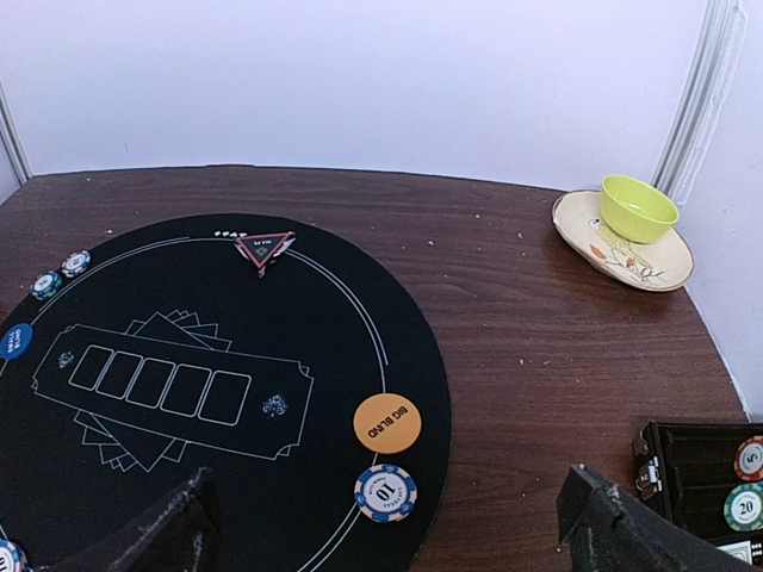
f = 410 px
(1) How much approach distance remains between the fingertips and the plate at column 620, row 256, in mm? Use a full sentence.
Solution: The along-axis distance from the fingertips to the plate at column 620, row 256 works out to 346 mm.
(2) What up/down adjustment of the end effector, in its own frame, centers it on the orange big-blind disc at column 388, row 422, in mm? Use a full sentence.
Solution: The TCP, moving up or down in the gripper's frame to center on the orange big-blind disc at column 388, row 422, needs to go 117 mm down.
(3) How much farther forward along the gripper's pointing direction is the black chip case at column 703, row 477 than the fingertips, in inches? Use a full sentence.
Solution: The remaining forward travel before the fingers are even with the black chip case at column 703, row 477 is 3.2 in.
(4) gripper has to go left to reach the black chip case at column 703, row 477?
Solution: no
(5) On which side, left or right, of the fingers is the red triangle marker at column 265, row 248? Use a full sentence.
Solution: To grasp the red triangle marker at column 265, row 248, the jaws have to slide left.
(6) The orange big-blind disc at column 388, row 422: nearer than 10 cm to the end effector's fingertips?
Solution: no
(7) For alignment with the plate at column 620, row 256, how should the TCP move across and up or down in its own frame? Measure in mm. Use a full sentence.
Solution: To center the plate at column 620, row 256 on the tool axis, the gripper moves 277 mm to the right and 57 mm down.
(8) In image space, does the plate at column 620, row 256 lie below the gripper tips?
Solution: No.
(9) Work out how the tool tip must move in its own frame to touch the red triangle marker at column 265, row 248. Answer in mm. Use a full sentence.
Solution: Measured from the fingertips in the gripper's frame, the red triangle marker at column 265, row 248 lies 131 mm to the left, 44 mm down and 328 mm forward.
